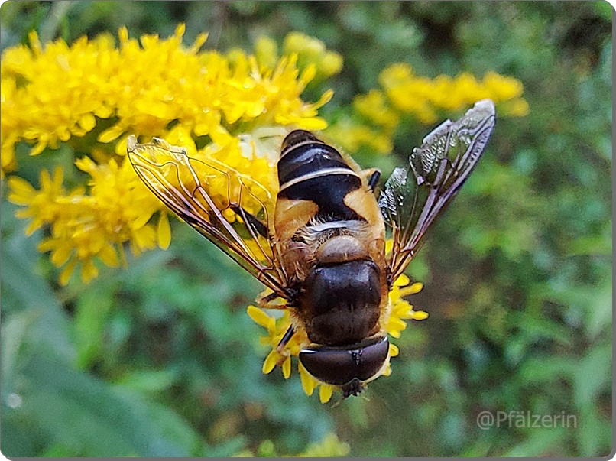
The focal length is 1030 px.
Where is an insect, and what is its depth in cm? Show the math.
Location: (323, 231)
Edges: (152, 191), (424, 234)
Size in pixels = sqrt((424 - 152)^2 + (234 - 191)^2) = 275 px
Physical size ≈ 1.3 cm
Distance from the camera = focal length * physical size / size in pixels = 1030 * 1.3 / 275 = 4.9 cm
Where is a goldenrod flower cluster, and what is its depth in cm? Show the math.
Location: (420, 104)
Edges: (327, 130), (520, 82)
Size in pixels = sqrt((520 - 327)^2 + (130 - 82)^2) = 199 px
Physical size ≈ 1.5 cm
Distance from the camera = focal length * physical size / size in pixels = 1030 * 1.5 / 199 = 7.8 cm
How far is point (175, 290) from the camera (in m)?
0.077
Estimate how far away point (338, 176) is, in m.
0.048
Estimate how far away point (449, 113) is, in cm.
7.6
